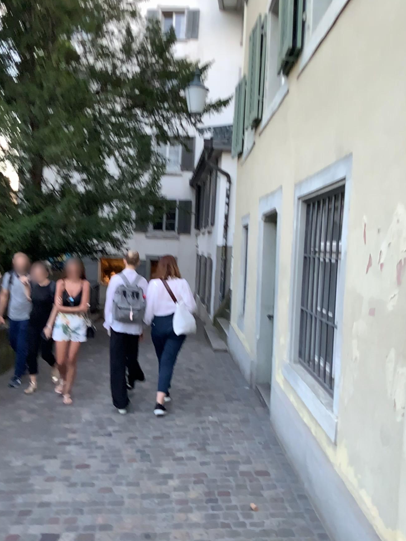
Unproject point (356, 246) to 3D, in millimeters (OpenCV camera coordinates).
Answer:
(801, -123, 2569)

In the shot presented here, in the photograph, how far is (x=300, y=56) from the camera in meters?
3.73

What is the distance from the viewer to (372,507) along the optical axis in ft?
7.03

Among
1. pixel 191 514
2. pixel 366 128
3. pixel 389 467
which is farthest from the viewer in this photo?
pixel 191 514

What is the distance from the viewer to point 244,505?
119 inches

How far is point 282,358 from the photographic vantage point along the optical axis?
4.36 metres

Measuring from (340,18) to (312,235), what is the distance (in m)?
1.48

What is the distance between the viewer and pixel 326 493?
278cm

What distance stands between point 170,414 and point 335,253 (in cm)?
251

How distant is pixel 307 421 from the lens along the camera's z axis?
3341 millimetres

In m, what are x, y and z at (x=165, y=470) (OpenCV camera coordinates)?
(-0.27, 1.42, 3.52)

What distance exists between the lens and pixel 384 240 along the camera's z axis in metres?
2.21

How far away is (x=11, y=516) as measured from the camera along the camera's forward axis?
113 inches

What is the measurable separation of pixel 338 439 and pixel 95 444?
212cm

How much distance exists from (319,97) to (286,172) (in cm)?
111

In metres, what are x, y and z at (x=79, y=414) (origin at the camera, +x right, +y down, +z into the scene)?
(-1.20, 1.40, 4.81)

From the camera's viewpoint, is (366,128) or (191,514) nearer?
(366,128)

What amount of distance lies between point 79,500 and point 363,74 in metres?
2.95

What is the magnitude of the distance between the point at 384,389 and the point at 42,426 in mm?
3348

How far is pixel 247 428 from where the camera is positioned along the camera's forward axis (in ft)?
14.4

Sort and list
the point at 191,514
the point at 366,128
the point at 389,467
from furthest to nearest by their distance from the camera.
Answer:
the point at 191,514 > the point at 366,128 > the point at 389,467
